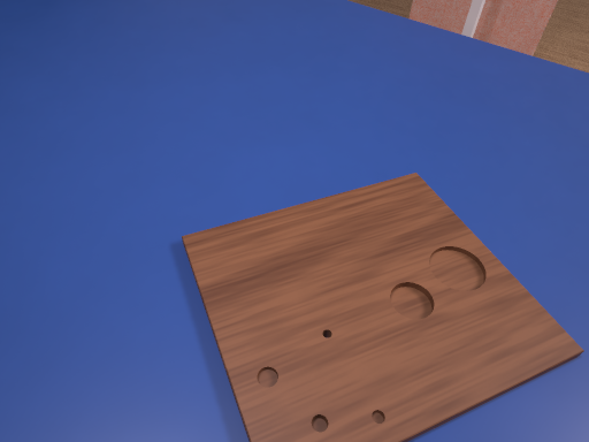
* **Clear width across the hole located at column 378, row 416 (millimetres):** 7 millimetres
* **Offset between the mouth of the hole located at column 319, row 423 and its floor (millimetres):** 5 millimetres
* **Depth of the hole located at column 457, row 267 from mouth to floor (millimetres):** 4 millimetres
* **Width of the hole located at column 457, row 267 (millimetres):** 39 millimetres
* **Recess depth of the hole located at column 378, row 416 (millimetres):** 4 millimetres
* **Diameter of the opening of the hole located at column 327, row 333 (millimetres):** 6 millimetres
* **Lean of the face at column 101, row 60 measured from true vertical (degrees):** 90 deg
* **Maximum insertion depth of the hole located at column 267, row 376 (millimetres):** 4 millimetres
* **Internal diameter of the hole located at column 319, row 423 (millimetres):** 9 millimetres
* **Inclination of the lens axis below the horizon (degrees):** 46 deg
